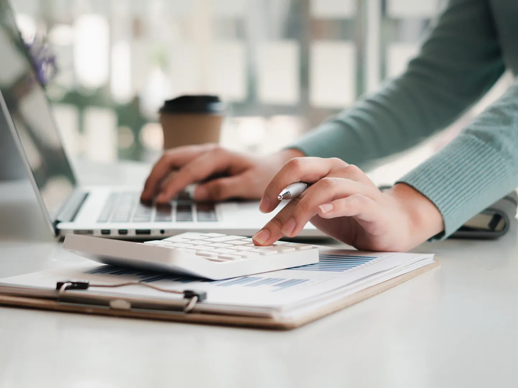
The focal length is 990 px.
Please tell me the depth of the white calculator as seen from the camera. (Unit: mm)
Answer: 660
Let me know whether the sweater cuff located at x=460, y=179 is farther from the camera than 2000 millimeters.
Answer: no
Less than 400 millimeters from the camera: is that where the laptop keyboard is?
Answer: no
Depth of the white paper located at x=243, y=290 from the viewer (mm)?
Answer: 650
Depth of the surface at x=206, y=281 from the viewer (mm)?
Answer: 679
The metal clip is how far from the camera (mm)?
Answer: 656
Between the clipboard and the surface at x=481, y=45, which is at greater depth?
Answer: surface at x=481, y=45
